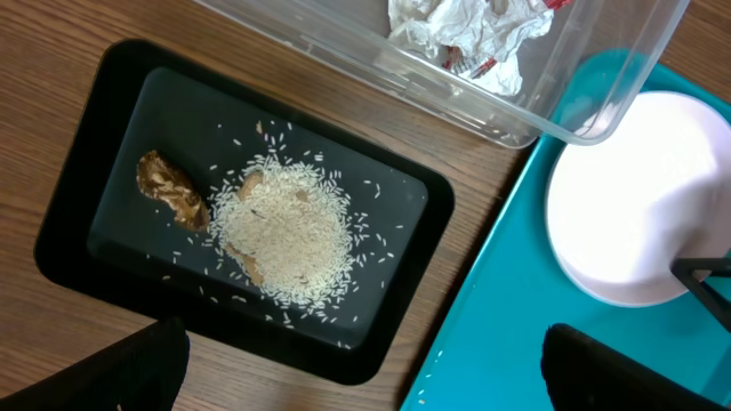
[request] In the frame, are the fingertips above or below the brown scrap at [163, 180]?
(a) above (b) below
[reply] (b)
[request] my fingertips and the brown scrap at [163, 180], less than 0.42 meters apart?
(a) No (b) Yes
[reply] (b)
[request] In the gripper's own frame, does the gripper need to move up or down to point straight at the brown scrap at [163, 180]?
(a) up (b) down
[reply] (b)
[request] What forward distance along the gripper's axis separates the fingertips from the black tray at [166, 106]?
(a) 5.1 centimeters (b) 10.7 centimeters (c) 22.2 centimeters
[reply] (c)
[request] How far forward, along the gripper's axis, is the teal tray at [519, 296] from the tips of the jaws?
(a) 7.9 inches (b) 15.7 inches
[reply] (a)
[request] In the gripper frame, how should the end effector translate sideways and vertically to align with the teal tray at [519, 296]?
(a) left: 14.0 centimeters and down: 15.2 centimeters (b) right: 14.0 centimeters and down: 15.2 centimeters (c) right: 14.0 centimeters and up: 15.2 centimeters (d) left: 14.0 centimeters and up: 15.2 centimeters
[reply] (b)
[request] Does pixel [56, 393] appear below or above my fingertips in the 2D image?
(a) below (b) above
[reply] (a)
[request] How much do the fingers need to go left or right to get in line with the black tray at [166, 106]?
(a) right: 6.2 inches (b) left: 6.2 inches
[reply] (b)
